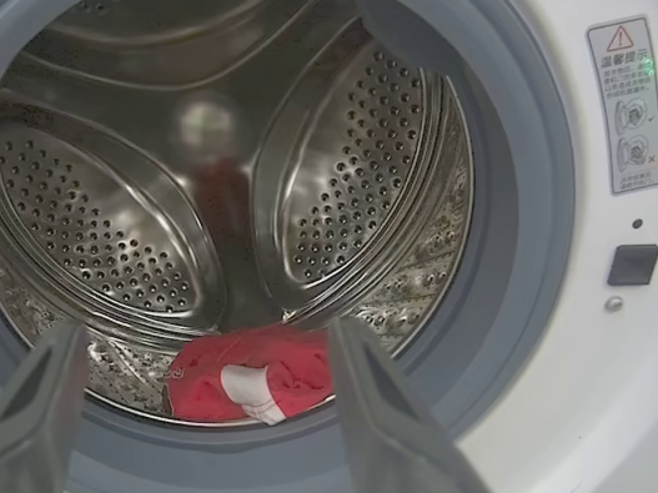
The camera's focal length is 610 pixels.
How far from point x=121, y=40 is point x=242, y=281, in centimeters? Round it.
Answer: Best guess: 30 centimeters.
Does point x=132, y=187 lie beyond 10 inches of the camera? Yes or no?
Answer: Yes
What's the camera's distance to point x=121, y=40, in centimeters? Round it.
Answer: Roughly 59 centimeters.
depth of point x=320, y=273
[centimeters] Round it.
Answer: 75 centimeters, roughly.
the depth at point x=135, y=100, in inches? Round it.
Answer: Looks like 24 inches.
